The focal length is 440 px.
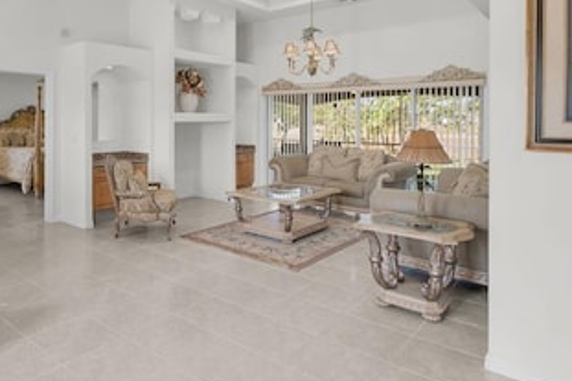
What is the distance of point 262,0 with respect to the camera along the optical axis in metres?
7.23

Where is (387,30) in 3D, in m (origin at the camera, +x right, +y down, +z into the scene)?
(1.53, -2.62, 7.30)

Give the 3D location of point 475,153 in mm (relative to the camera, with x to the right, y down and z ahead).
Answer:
(2532, -611, 7005)

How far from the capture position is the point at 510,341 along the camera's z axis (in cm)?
295

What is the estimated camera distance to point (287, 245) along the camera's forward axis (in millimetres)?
5162

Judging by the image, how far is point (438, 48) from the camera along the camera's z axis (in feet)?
23.0

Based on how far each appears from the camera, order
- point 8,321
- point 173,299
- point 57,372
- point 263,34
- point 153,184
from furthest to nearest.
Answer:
point 263,34, point 153,184, point 173,299, point 8,321, point 57,372

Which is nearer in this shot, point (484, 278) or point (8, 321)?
point (8, 321)

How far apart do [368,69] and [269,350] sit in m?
5.65

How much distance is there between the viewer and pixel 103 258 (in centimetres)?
440

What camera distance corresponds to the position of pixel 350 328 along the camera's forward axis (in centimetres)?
338

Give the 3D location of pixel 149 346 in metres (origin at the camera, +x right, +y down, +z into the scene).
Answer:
(-0.89, 0.97, 2.82)

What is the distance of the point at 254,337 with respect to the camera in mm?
3096

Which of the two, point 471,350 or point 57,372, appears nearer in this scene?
point 57,372

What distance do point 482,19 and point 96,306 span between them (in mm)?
6304

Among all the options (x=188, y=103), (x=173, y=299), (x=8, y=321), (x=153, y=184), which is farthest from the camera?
(x=188, y=103)

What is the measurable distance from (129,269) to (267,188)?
2423mm

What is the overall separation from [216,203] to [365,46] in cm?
363

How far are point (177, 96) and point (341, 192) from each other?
9.99 ft

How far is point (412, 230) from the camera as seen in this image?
3.54 metres

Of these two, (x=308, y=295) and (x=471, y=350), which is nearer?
(x=471, y=350)

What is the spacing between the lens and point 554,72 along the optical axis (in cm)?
259

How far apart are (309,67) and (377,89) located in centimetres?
219
